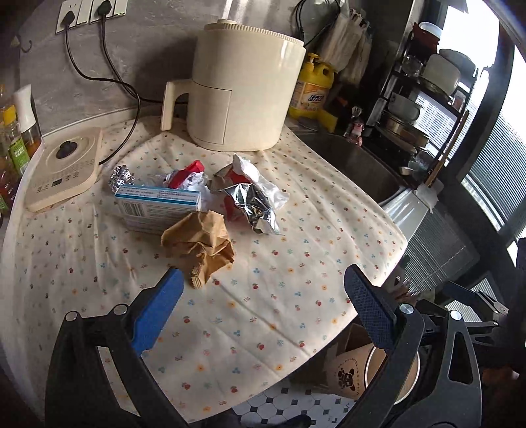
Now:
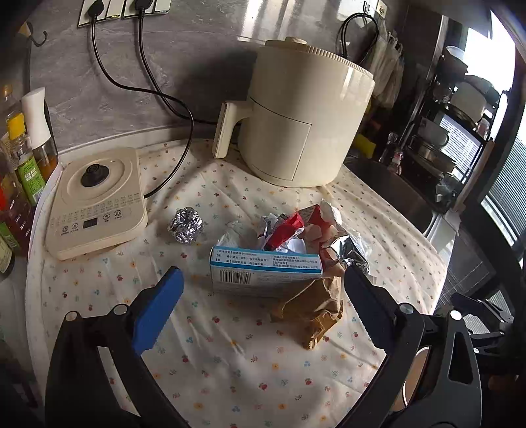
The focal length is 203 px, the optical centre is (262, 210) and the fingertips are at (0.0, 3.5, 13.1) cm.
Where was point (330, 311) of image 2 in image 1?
[204, 244]
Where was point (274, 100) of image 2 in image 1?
[204, 74]
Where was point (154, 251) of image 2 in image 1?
[96, 200]
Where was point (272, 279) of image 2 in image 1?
[158, 210]
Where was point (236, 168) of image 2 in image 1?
[177, 137]
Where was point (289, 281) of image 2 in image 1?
[173, 215]
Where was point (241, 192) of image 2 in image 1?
[175, 156]
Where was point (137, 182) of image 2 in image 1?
[94, 151]
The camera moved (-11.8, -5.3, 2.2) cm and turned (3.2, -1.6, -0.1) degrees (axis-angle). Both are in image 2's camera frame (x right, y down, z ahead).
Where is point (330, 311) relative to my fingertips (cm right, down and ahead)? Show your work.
Match in image 1: (204, 244)
Lens distortion: too large to triangulate
Estimated depth ~ 17.1 cm
Right of the camera ~ 6.6 cm
Down from the camera ~ 9.7 cm
From the fingertips = (right, down, depth) - fingertips = (6.6, 9.7, 17.1) - (0.0, 3.5, 13.1) = (6.6, 6.2, 4.0) cm
Would the fingertips close on that exact spot? no
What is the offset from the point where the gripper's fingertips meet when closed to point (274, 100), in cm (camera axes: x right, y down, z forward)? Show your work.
Match in image 1: (204, 74)
Lens distortion: too large to triangulate
Estimated depth ~ 27.8 cm
Right of the camera ~ 1.9 cm
Down from the camera ~ -17.0 cm
From the fingertips = (right, down, depth) - fingertips = (1.9, -17.0, 27.8) - (0.0, 3.5, 13.1) = (1.9, -20.5, 14.7) cm
Would the fingertips close on that exact spot? no
